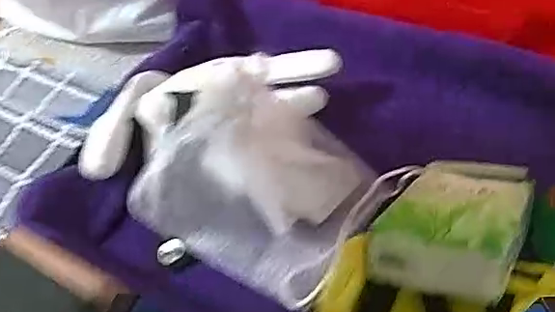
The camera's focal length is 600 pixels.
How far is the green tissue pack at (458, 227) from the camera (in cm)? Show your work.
Real size: about 5.8 cm
Opposite edges: (382, 213), (524, 240)
Apparent size = sqrt((524 - 382)^2 + (240 - 213)^2) = 145 px
Distance from the camera = focal length * real size / apparent size = 600 * 5.8 / 145 = 24.0 cm
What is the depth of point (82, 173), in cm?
29.4
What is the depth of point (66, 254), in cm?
23.1
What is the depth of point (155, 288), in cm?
27.3
